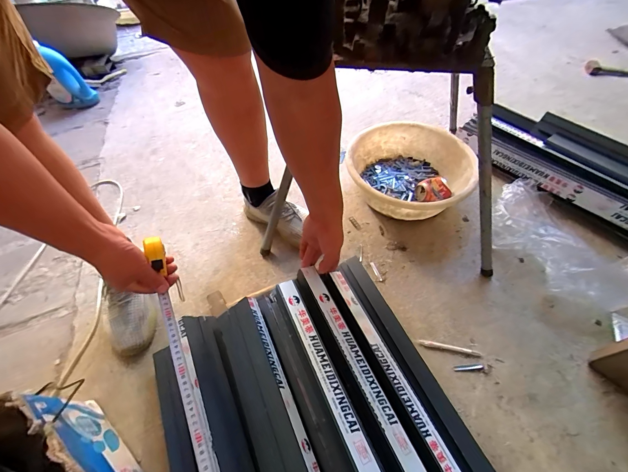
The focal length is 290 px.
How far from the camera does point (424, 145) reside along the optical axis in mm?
1003

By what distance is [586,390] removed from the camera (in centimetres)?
63.5

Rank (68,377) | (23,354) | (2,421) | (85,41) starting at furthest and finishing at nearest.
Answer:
1. (85,41)
2. (23,354)
3. (68,377)
4. (2,421)

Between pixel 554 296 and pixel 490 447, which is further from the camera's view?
pixel 554 296

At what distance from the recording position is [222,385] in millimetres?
583

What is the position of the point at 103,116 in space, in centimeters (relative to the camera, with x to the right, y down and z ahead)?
(-95.1, -53.7, 133.2)

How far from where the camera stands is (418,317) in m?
0.73

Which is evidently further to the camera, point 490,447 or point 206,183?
point 206,183

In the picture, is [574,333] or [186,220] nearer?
[574,333]

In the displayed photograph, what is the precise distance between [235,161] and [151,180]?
1.637 ft

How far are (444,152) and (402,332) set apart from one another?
617mm

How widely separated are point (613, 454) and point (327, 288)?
63.5 centimetres

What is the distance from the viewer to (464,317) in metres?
0.73

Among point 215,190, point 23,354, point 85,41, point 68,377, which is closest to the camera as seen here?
point 68,377

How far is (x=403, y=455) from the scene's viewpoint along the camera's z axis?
1.550 feet

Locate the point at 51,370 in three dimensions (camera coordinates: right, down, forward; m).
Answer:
(-0.622, 0.317, 0.698)

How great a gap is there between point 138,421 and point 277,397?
0.33 metres

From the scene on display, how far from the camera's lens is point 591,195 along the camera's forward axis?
81.9 centimetres

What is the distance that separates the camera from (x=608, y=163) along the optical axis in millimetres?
869

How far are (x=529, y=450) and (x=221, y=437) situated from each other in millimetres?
590

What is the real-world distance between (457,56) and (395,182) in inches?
17.11

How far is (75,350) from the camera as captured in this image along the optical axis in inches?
28.16

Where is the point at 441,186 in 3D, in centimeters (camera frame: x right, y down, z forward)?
(39.8, -15.4, 91.8)
